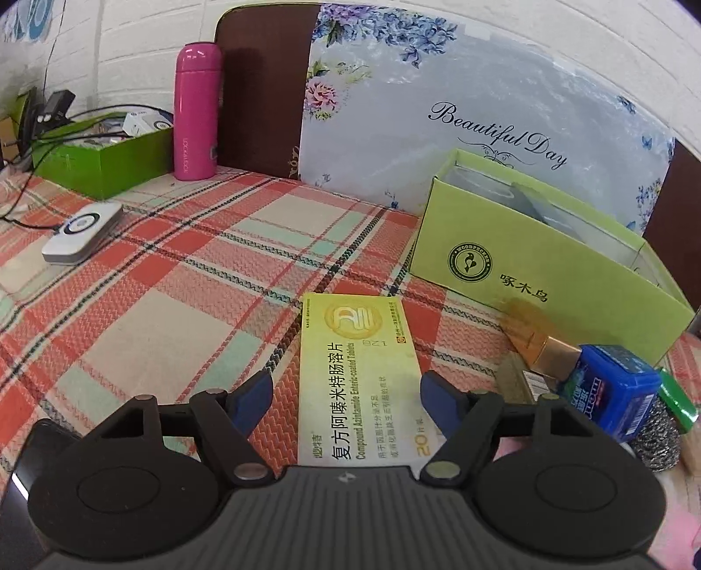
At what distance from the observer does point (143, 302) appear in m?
0.201

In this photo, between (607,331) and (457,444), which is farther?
(607,331)

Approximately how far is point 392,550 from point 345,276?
0.753 ft

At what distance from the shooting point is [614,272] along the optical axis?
188 millimetres

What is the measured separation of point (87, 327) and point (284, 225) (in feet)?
0.668

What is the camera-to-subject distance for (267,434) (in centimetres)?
15.3

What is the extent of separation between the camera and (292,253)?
27.5cm

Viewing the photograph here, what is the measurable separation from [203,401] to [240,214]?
0.263 m

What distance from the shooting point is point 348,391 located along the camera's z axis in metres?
0.157

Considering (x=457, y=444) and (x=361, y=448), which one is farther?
(x=361, y=448)

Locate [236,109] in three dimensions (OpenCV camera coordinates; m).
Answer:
(-0.157, -0.269, 0.394)

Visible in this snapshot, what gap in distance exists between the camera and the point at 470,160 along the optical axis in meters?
0.335

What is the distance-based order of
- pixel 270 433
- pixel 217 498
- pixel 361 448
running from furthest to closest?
1. pixel 270 433
2. pixel 361 448
3. pixel 217 498

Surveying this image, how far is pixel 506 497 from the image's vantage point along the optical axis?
4.6cm

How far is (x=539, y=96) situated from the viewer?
0.877ft

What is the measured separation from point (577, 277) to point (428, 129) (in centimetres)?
23.8

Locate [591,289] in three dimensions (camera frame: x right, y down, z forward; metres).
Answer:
(0.196, -0.006, 0.206)

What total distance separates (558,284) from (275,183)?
0.342 meters

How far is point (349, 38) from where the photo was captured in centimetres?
29.6

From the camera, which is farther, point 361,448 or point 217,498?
point 361,448

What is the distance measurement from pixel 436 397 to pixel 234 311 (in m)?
0.147

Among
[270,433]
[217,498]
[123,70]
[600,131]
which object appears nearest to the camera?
[217,498]

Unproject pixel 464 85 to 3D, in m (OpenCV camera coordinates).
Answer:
(0.133, -0.238, 0.293)
